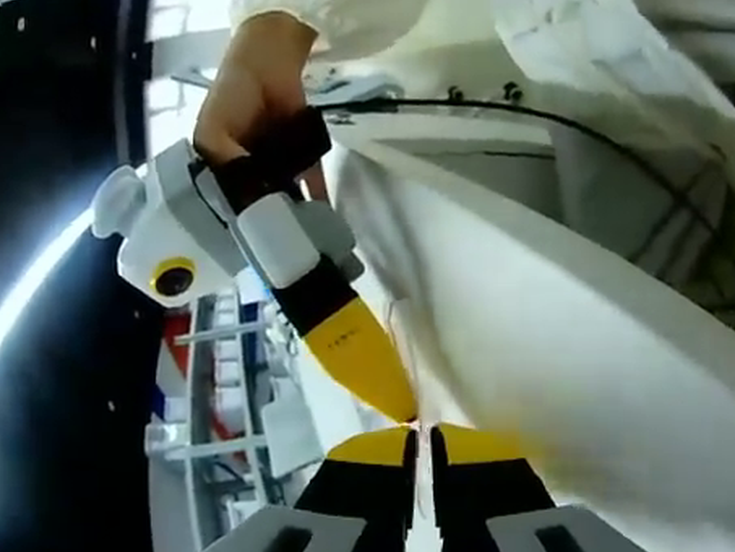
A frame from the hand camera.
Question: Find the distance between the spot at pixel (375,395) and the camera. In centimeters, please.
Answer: 14.7 centimeters

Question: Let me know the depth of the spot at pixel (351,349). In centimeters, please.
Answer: 14.6 centimeters

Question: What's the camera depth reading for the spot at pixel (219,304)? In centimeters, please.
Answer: 416.2 centimeters

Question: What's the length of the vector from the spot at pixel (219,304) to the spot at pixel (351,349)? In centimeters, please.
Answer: 446.5 centimeters

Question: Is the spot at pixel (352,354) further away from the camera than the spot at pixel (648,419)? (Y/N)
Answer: Y

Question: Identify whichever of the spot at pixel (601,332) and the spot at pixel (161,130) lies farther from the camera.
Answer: the spot at pixel (161,130)

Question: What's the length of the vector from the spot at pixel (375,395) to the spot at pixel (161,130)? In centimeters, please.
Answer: 509.7 centimeters

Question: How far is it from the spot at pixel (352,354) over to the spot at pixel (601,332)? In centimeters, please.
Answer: 10.5 centimeters

